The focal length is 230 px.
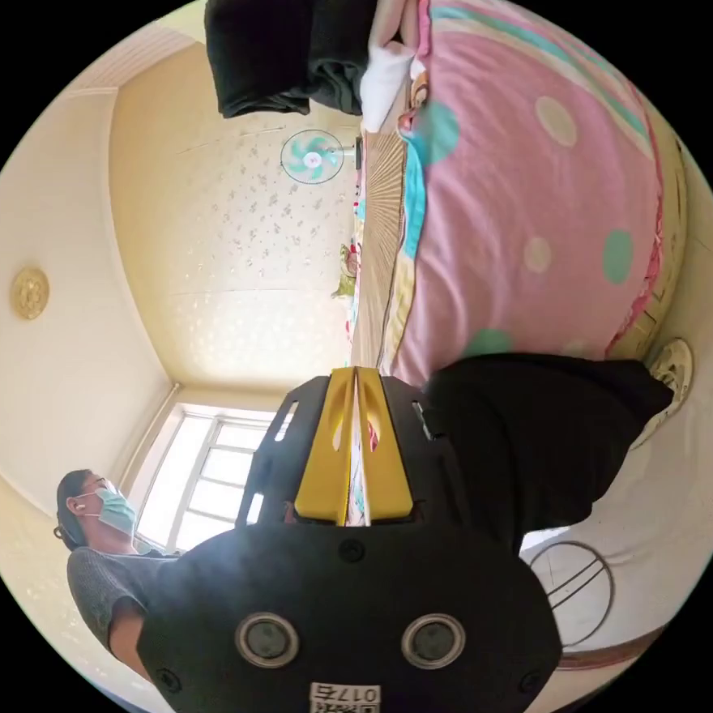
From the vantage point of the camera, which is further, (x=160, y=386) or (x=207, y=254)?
(x=160, y=386)

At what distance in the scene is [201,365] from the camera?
2317mm

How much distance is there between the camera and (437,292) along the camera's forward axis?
0.174m

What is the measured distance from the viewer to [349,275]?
1485 millimetres

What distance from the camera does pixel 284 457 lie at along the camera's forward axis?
69mm

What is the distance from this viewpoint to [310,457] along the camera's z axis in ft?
0.231

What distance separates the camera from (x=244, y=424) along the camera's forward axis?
95.22 inches

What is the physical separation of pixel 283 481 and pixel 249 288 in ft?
6.670

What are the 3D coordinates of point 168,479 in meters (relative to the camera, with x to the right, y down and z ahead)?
(-2.123, 1.334, 1.772)

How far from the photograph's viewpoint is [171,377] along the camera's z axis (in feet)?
7.984

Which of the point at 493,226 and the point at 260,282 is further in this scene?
the point at 260,282

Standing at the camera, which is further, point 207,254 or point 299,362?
point 299,362

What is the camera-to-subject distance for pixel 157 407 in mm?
2195

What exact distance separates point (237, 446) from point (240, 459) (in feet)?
0.638

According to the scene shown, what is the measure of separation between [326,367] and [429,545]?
90.78 inches

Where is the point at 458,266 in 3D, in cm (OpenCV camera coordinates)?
(7.5, -6.8, 15.2)

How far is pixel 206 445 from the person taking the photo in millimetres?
2143

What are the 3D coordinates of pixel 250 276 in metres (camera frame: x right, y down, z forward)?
(-0.872, -0.678, 1.717)

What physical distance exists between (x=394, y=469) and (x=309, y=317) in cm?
198.1

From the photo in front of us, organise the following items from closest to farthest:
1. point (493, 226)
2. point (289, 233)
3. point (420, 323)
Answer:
point (493, 226) → point (420, 323) → point (289, 233)

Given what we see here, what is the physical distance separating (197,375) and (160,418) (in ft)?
2.455

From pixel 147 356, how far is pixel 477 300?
127.68 inches

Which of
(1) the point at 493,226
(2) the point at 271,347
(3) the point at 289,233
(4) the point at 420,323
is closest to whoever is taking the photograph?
(1) the point at 493,226
